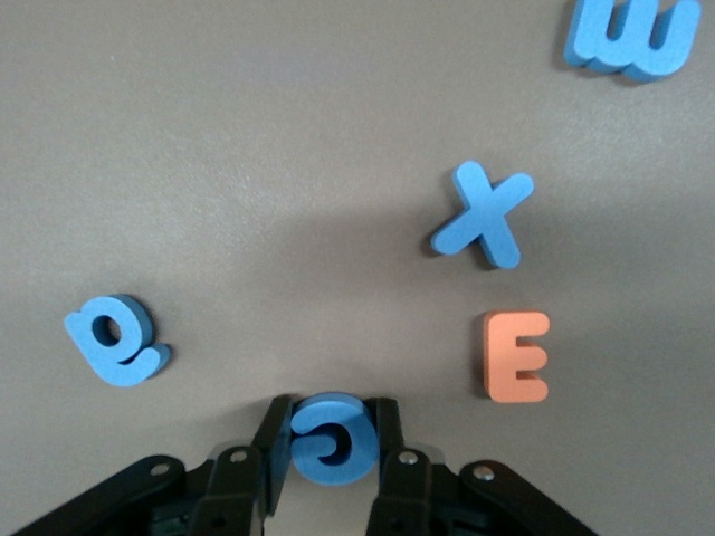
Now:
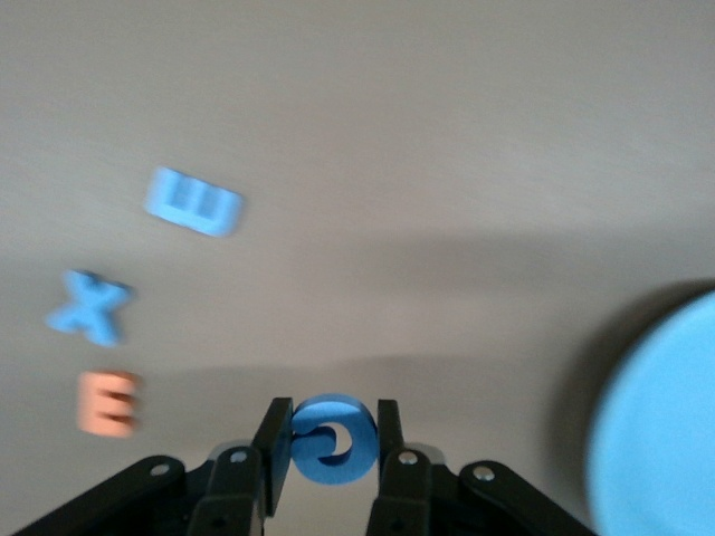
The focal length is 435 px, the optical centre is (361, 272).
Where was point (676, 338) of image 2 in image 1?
out of view
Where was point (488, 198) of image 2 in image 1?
out of view
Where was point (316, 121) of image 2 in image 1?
out of view
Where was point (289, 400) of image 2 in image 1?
on the gripper
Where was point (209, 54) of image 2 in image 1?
out of view
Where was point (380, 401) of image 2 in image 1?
on the gripper
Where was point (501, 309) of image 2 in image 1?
out of view
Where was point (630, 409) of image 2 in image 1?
out of view
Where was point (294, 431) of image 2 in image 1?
on the gripper
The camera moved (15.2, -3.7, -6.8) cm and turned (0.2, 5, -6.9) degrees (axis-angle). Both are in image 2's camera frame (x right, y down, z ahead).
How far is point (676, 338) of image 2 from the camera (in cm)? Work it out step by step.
Same point in image 1: out of view, so can't triangulate
Estimated depth ≈ 23.0 cm
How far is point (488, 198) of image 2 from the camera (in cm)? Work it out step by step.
Same point in image 1: out of view, so can't triangulate
Estimated depth ≈ 22.7 cm
